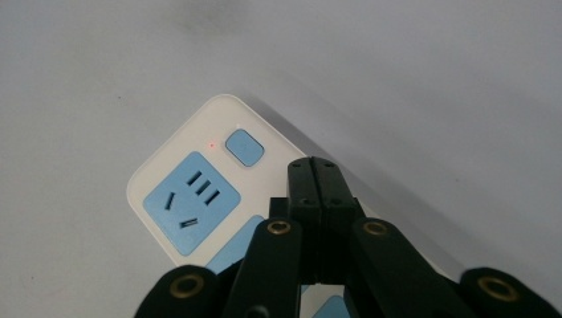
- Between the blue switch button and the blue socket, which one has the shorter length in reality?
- the blue switch button
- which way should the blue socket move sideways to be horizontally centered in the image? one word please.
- right
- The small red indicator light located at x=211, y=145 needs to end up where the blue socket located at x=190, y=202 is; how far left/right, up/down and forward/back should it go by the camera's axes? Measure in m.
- left: 0.007 m, down: 0.025 m and back: 0.007 m
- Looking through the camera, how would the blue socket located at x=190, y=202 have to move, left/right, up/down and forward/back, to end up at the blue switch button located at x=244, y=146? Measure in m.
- right: 0.023 m, up: 0.024 m and forward: 0.004 m
